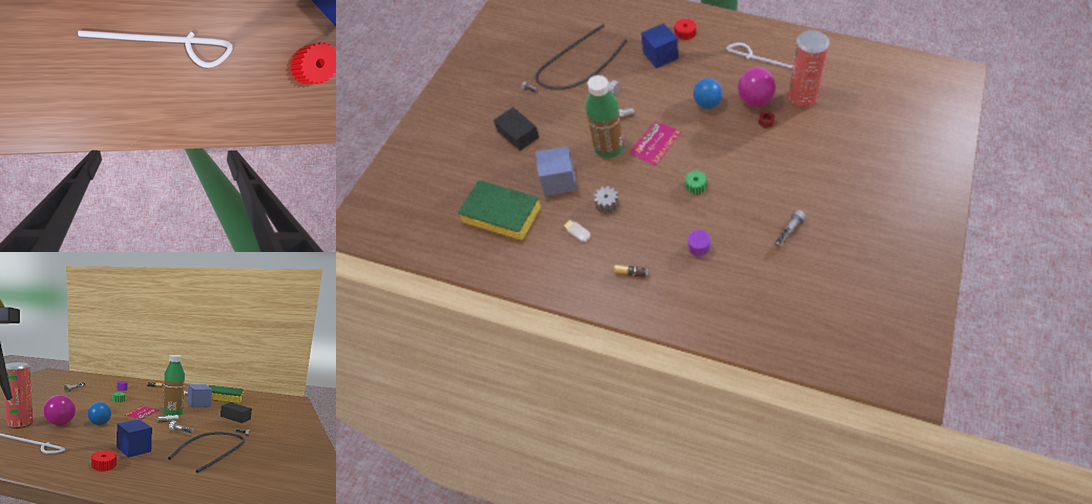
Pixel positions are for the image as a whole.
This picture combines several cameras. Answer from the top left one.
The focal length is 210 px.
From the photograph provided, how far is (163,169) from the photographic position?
3.857 feet

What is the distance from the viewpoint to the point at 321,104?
24.0 centimetres

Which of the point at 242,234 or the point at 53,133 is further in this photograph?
the point at 242,234

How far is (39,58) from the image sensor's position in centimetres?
21.1

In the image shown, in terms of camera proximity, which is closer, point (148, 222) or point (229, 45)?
point (229, 45)

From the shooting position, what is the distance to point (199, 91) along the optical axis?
0.228 m

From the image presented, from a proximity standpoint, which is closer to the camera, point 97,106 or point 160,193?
point 97,106

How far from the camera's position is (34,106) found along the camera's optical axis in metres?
0.219

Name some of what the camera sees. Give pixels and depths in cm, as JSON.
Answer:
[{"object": "gear", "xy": [307, 63], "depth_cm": 21.2}]

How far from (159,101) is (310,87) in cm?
17.2

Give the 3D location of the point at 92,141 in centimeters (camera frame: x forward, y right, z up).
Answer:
(23.0, -8.5, -1.8)

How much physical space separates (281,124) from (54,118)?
0.846ft

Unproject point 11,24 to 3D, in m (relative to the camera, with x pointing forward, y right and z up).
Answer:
(0.203, -0.154, 0.100)

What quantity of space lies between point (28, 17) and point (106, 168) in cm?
103.0

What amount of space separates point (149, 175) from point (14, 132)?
3.271ft

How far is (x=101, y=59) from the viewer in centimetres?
21.5

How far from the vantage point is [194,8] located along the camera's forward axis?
21.1 centimetres

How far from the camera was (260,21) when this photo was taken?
218 millimetres
